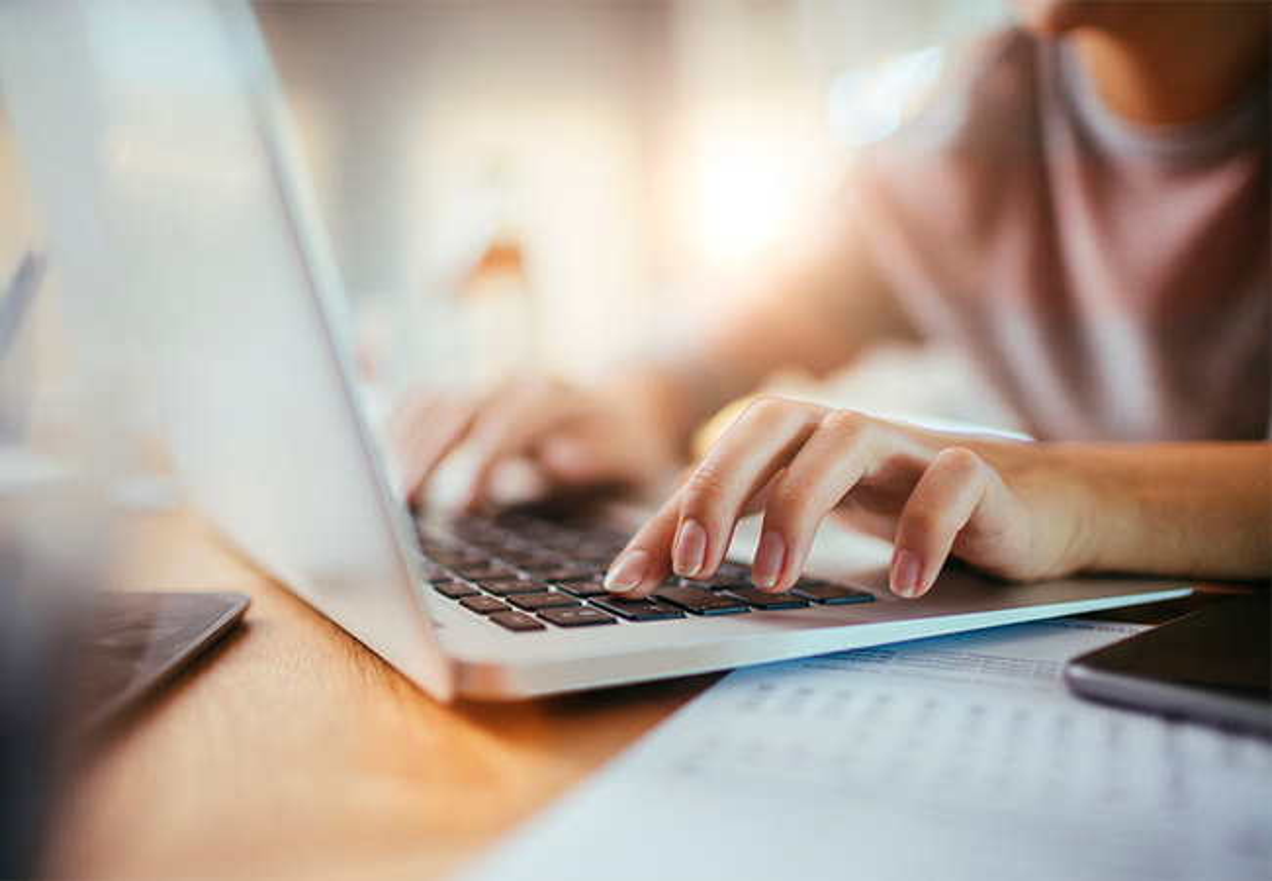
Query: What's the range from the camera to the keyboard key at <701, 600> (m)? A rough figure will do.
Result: 0.29 m
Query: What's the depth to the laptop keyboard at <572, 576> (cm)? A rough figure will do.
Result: 33 cm
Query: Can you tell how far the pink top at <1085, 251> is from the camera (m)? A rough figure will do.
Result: 0.63 m
